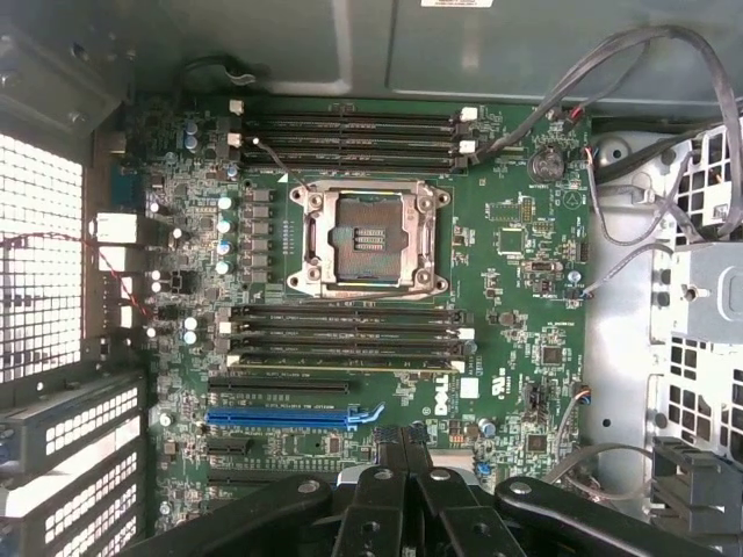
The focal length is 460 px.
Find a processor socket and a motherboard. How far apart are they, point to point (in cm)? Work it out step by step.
Processor socket: at (369, 229), depth ≈ 29.6 cm
Motherboard: at (352, 279), depth ≈ 29.6 cm
Offset in the image plane ≈ 3.4 cm
Depth offset = 29.6 - 29.6 = 0.0 cm
Total distance = √(offset in the image plane² + depth offset²) = √(3.4² + 0.0²) = 3.4 cm
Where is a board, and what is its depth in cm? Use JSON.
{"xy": [512, 246], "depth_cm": 29.9}
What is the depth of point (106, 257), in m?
0.270
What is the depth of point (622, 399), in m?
0.316
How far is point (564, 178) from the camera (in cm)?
29.9
